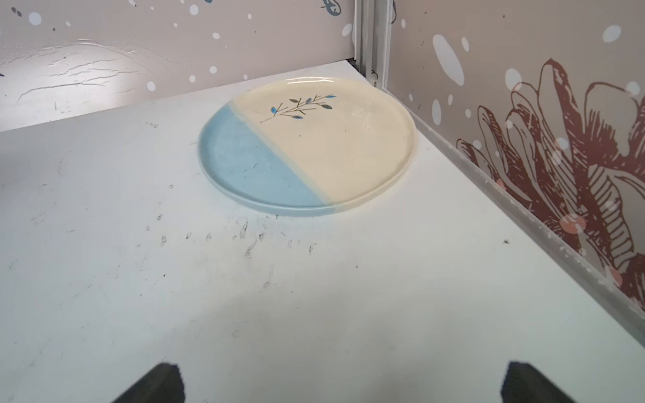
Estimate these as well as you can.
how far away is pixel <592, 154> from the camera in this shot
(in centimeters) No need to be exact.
Looks like 25 cm.
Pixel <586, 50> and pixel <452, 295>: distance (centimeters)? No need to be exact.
20 cm
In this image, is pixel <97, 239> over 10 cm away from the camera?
Yes.
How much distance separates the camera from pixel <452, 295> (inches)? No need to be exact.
Looks like 8 in.
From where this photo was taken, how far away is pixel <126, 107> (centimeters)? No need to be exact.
Pixel <126, 107> sits about 39 cm away.
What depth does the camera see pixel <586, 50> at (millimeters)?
I'd estimate 230 mm.
